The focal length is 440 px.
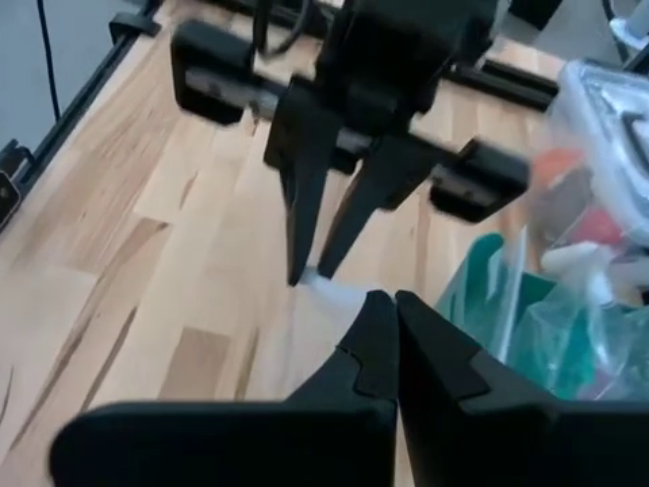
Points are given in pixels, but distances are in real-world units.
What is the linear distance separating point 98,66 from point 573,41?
8.863 ft

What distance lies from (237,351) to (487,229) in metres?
0.347

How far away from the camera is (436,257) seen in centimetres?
51.9

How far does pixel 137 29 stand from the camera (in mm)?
604

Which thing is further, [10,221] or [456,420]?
[10,221]

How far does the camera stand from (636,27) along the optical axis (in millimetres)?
2476

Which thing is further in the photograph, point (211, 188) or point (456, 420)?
point (211, 188)

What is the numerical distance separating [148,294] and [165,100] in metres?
0.262

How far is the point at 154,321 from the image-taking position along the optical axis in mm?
415

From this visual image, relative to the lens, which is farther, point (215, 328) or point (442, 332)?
point (215, 328)

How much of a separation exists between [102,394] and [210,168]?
262mm

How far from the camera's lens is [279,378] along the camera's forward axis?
1.349 feet

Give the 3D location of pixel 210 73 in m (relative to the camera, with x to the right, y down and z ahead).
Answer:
(-0.055, -0.082, 0.216)

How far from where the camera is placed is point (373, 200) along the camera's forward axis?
0.202 meters

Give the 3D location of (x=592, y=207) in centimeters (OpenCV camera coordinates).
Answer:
(29.6, -4.0, 46.2)

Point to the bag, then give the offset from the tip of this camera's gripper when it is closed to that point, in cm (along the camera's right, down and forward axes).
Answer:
(331, 294), offset (-0.9, 3.6, 35.9)

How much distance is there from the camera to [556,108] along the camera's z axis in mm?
535

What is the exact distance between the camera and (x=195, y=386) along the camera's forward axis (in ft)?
1.287
